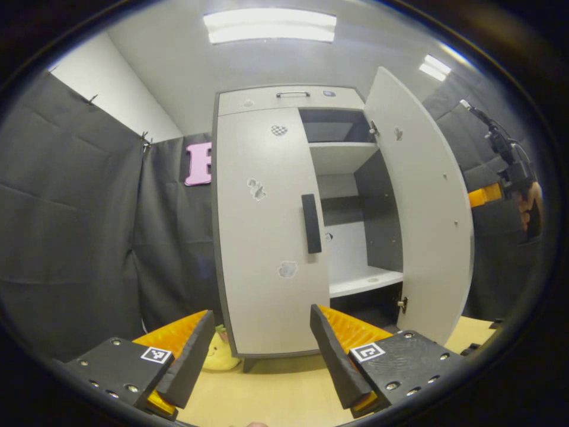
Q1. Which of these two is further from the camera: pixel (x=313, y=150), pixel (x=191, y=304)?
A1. I think pixel (x=191, y=304).

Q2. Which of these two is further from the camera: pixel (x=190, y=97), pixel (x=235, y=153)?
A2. I think pixel (x=190, y=97).

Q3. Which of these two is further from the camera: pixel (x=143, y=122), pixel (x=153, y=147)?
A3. I think pixel (x=143, y=122).

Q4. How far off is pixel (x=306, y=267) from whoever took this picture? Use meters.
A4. Depth: 0.419m.

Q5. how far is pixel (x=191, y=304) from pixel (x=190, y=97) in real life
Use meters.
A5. Estimated: 2.581m.

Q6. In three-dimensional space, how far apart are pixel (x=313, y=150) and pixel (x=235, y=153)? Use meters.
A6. My estimate is 0.234m.

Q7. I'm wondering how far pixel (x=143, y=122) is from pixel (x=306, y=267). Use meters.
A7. About 2.213m.

